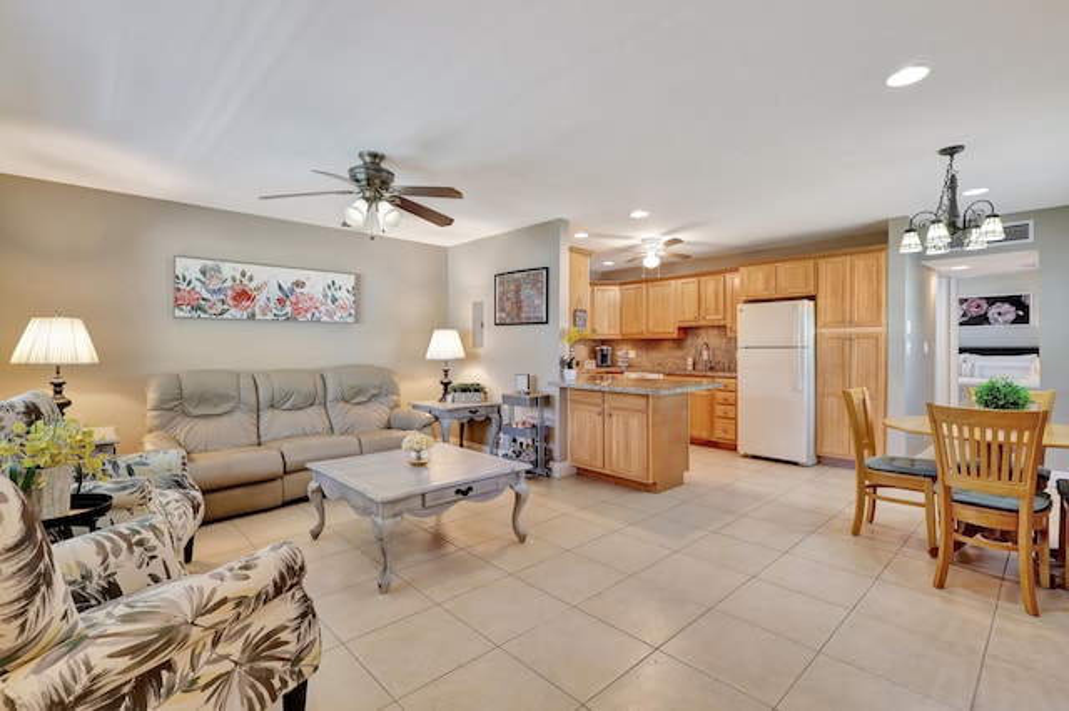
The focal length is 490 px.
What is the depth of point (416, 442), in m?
3.182
